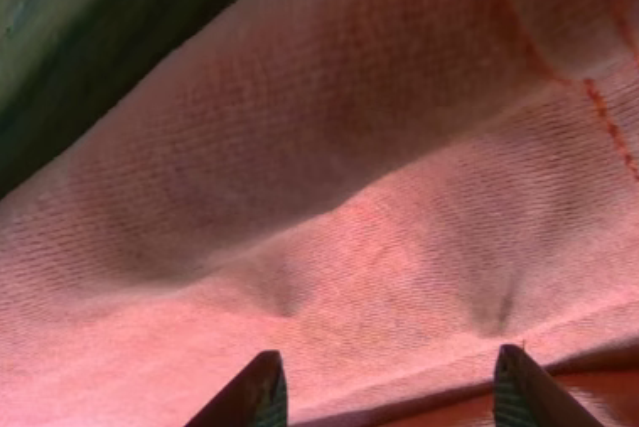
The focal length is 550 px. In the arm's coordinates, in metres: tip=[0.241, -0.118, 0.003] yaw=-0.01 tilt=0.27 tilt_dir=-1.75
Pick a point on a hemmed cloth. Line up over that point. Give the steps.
Hemmed cloth: at (442, 194)
Going straight down, the gripper lands at: (388, 336)
Offset right in the picture: about 0.008 m
Offset up in the picture: about 0.033 m
Picture right, in the arm's axes = (cos(yaw), sin(yaw)) = (cos(-0.01), sin(-0.01)) = (1.000, -0.010)
Picture up, in the arm's axes = (-sin(yaw), cos(yaw)) = (0.010, 1.000)
Move = offset right * picture right + offset up * picture up = 0.008 * (1.000, -0.010) + 0.033 * (0.010, 1.000) = (0.008, 0.033) m
Target = tip + move = (0.241, -0.118) + (0.008, 0.033) = (0.249, -0.085) m
Length of the move = sqrt(0.008^2 + 0.033^2) = 0.034 m
Lined up already (within 0.02 m)? 0.034 >= 0.02, so no
